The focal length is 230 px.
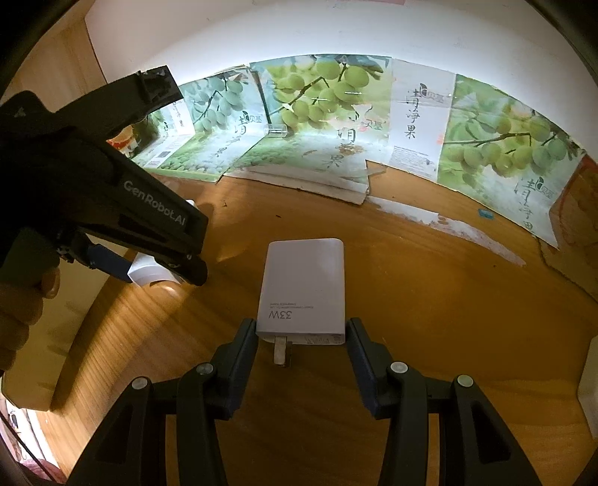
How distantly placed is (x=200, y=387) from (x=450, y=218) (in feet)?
0.649

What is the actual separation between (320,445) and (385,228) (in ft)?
0.491

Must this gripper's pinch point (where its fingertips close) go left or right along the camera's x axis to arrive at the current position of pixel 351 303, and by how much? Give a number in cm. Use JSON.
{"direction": "right", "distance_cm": 2.9}

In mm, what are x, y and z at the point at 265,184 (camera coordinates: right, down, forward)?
(-35, -75, 206)

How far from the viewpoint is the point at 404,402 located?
0.183ft

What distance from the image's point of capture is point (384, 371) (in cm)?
7.2

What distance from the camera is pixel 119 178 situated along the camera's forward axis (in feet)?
0.200

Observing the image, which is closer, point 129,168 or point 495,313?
point 129,168

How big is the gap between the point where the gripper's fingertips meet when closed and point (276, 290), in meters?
0.030

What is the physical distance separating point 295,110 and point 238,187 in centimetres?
11.7

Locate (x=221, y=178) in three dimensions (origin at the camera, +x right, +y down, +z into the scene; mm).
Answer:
(-88, -93, 226)

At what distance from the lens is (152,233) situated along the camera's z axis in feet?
0.301

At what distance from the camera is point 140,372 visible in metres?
0.126

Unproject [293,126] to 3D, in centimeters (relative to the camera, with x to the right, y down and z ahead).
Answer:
(-1.1, -16.7, 24.6)

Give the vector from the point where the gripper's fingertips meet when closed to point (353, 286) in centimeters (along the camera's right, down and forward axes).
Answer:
(3.0, -2.2, 1.3)

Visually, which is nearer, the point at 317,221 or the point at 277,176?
the point at 317,221

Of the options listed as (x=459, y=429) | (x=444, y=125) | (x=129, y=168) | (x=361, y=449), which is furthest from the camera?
(x=444, y=125)

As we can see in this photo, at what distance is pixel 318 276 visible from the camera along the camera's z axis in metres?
0.117

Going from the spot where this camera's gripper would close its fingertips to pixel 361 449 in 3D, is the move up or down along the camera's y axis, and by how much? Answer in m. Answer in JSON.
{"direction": "down", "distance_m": 0.063}

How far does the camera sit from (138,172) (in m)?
0.069

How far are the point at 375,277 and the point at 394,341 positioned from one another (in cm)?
4.3

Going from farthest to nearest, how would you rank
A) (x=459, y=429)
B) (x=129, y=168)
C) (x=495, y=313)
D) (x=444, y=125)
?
1. (x=444, y=125)
2. (x=495, y=313)
3. (x=129, y=168)
4. (x=459, y=429)

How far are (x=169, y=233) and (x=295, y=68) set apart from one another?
0.700 ft

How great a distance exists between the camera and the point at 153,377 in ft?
0.406

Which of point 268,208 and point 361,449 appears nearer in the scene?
point 361,449

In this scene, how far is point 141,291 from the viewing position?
0.163m

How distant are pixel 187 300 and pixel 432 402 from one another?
16.1 cm
